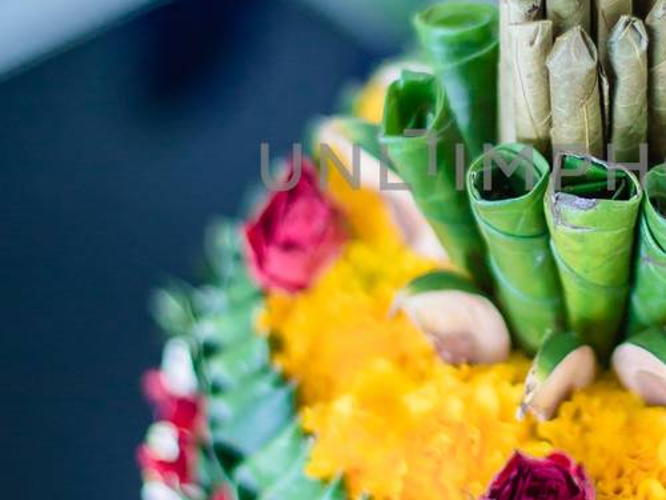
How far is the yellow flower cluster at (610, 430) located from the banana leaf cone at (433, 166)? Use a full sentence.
distance from the yellow flower cluster at (610, 430) to the banana leaf cone at (433, 166) is roughly 70 millimeters
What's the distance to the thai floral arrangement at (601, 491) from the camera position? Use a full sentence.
The distance between the lens and the thai floral arrangement at (601, 491) is 518 millimeters.
